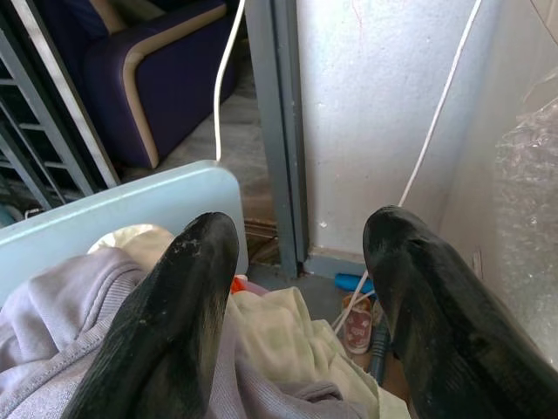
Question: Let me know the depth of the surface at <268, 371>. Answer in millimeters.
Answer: It's about 212 mm away.

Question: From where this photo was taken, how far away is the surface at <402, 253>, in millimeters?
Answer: 77 mm, roughly.

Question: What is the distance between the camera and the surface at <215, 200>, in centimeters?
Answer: Approximately 43.7 cm.

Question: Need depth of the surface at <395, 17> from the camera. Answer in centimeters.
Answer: Somewhere near 61.5 cm.

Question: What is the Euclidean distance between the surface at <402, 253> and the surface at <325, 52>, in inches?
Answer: About 27.5 in.

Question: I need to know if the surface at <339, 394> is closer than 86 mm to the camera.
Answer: No.

